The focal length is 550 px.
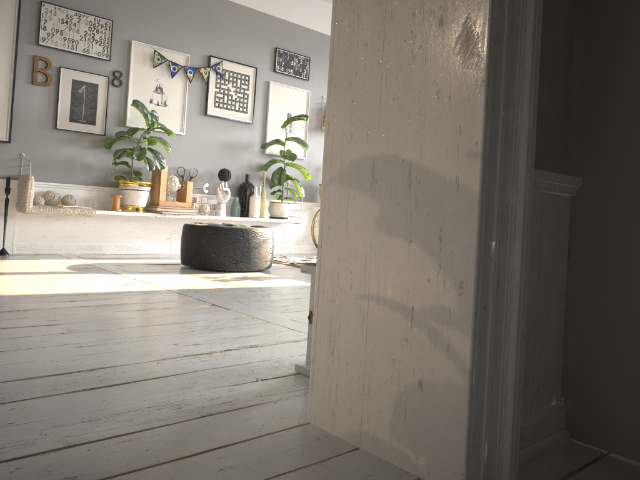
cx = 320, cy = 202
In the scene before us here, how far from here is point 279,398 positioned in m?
1.41

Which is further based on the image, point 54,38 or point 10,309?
point 54,38

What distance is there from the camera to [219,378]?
5.07 feet

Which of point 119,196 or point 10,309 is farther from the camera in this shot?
point 119,196

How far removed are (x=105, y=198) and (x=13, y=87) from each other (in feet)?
3.81

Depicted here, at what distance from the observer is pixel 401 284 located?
108cm

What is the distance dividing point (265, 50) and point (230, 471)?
549cm

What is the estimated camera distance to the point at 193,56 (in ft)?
18.0

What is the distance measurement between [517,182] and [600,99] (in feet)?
1.32

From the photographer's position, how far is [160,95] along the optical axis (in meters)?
5.24

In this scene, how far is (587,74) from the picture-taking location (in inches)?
50.2

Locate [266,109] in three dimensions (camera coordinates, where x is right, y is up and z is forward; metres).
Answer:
(-0.59, 1.02, 6.08)

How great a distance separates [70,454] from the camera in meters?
1.03

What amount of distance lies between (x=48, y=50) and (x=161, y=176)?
138cm

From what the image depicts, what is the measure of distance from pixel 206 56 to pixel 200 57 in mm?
66

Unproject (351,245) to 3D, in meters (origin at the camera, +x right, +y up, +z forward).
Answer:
(0.07, -0.09, 1.20)

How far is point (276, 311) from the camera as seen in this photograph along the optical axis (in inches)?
103

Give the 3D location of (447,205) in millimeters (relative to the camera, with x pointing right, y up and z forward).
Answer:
(234, -6, 1015)

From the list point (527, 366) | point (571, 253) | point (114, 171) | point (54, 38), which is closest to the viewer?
point (527, 366)

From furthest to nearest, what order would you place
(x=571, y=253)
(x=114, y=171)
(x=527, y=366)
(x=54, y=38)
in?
(x=114, y=171) > (x=54, y=38) > (x=571, y=253) > (x=527, y=366)

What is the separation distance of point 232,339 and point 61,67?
3610 mm

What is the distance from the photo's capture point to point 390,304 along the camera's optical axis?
3.62 ft

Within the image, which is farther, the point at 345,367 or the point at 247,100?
the point at 247,100
